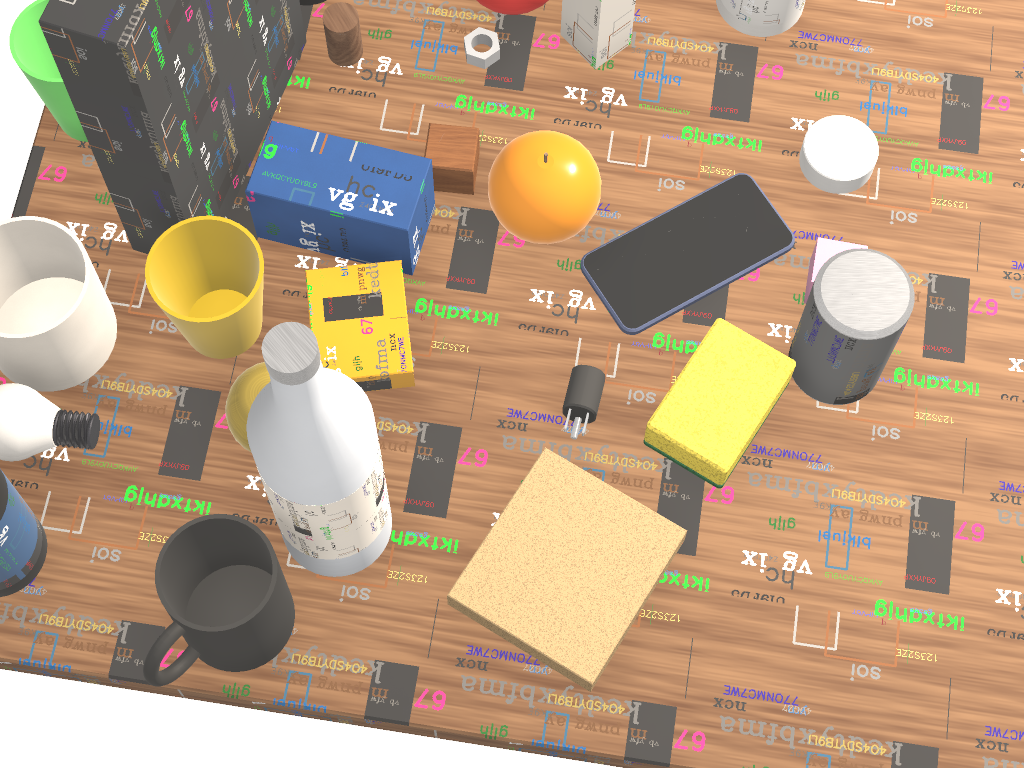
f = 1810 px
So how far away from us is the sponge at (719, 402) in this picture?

1.24 m

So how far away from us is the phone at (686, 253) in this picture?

1.32 m

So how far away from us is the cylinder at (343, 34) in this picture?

1.35 m

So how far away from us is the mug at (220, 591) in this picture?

1.22 m

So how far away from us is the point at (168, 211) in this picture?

1.24 m

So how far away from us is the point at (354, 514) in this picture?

1.13 m

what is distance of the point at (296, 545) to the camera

1.19 m

